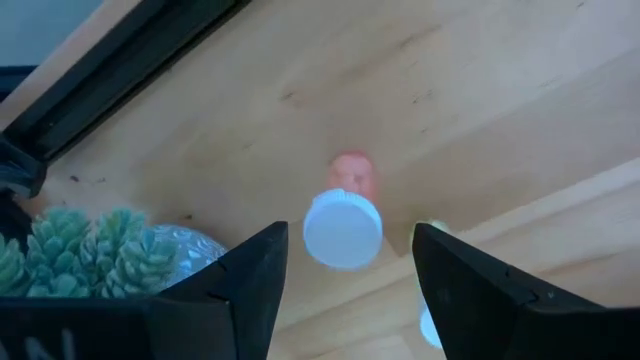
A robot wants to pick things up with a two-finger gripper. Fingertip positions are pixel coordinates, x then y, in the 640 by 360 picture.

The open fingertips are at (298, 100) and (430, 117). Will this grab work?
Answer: No

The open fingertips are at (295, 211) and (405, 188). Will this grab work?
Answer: Yes

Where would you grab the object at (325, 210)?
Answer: [[289, 186], [406, 207]]

